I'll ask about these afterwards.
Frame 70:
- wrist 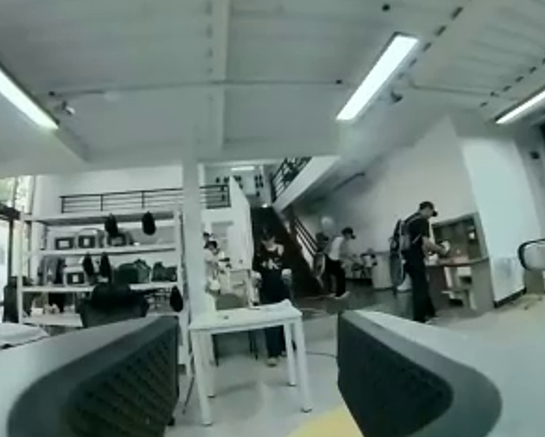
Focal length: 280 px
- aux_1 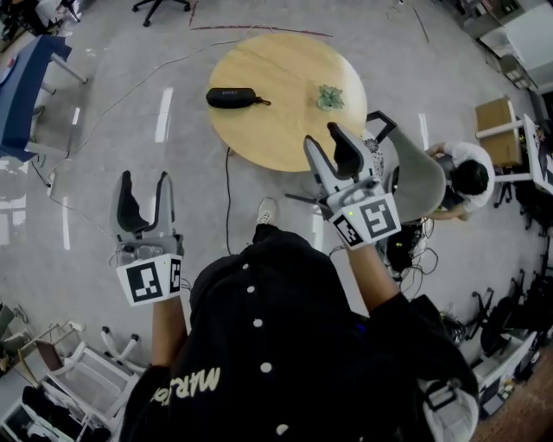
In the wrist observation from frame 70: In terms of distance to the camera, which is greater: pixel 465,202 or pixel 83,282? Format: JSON {"value": "pixel 465,202"}
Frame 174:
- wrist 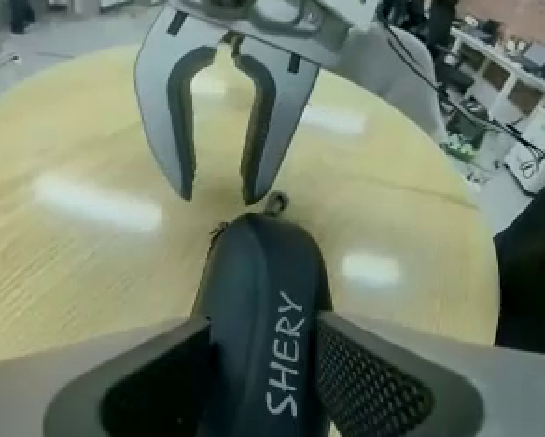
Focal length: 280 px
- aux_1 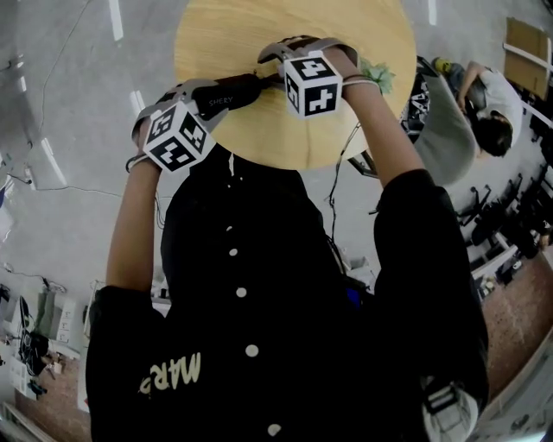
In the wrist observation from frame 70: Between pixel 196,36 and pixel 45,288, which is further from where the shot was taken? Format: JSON {"value": "pixel 45,288"}
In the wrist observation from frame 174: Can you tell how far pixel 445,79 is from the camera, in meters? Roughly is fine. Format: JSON {"value_m": 2.2}
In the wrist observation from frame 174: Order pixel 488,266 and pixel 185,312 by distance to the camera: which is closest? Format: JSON {"value": "pixel 185,312"}
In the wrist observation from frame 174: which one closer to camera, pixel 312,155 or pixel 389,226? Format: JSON {"value": "pixel 389,226"}
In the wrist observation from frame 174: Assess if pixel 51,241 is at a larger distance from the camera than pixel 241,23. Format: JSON {"value": true}
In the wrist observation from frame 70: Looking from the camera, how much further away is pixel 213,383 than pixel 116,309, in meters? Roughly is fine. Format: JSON {"value_m": 0.6}
